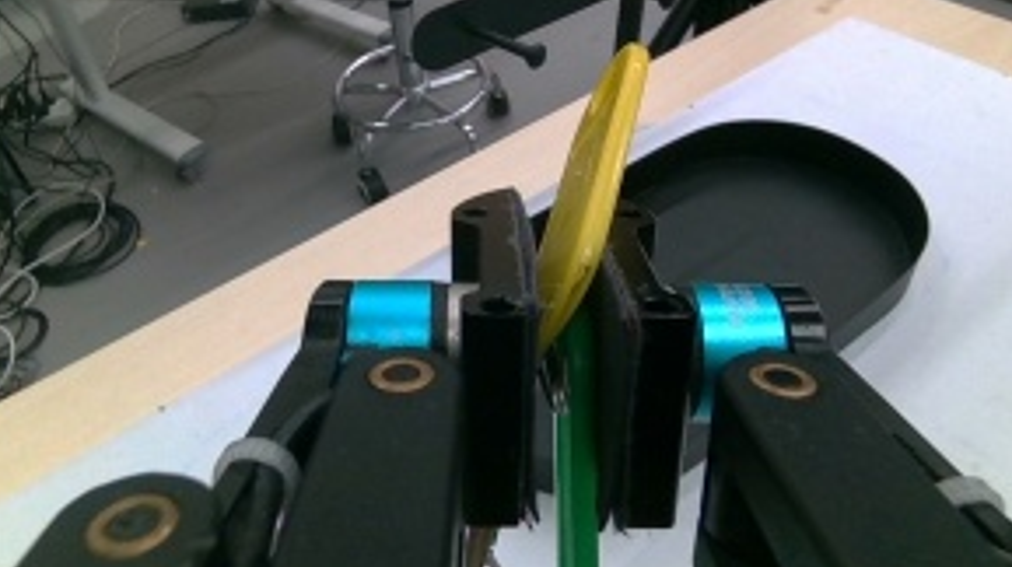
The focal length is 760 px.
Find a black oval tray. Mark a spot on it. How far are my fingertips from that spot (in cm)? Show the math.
Where the fingertips would meet: pixel (537, 271), depth ≈ 11.4 cm
Black oval tray: pixel (852, 236), depth ≈ 44.3 cm
Forward = object depth − fingertip depth = 44.3 − 11.4 = 32.9 cm
Right of the fingertips ≈ 21.2 cm
Down from the fingertips ≈ 0.2 cm
Distance = √(forward² + right² + down²) = √(32.9² + 21.2² + 0.2²) = 39.1 cm
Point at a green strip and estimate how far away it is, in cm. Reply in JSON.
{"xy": [579, 498], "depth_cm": 9.2}
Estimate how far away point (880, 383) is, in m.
0.369
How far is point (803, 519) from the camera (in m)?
0.055
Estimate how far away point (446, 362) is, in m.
0.072
